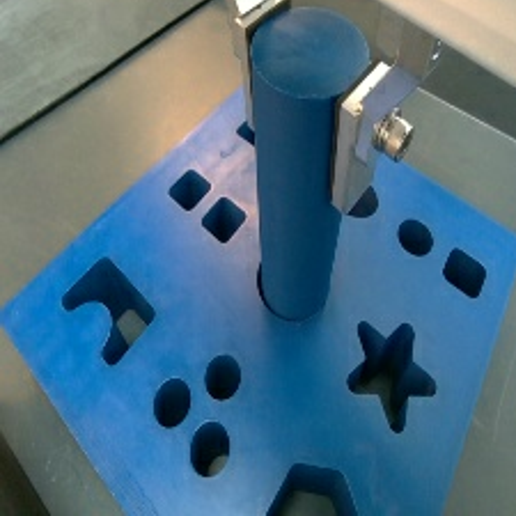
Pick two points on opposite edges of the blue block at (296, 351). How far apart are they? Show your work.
True size ≈ 23.7 cm
Edges: (64, 250), (465, 426)
Size in the image = √((465 - 64)² + (426 - 250)²) = 438 px
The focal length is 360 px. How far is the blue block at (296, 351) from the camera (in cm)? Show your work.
Depth = focal length × true size / size in the image = 360 × 23.7 / 438 = 19.5 cm
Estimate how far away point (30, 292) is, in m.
0.204
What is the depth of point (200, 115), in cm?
35.3
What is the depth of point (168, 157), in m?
0.260
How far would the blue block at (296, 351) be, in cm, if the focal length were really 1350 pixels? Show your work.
Depth = focal length × true size / size in the image = 1350 × 23.7 / 438 = 73.0 cm
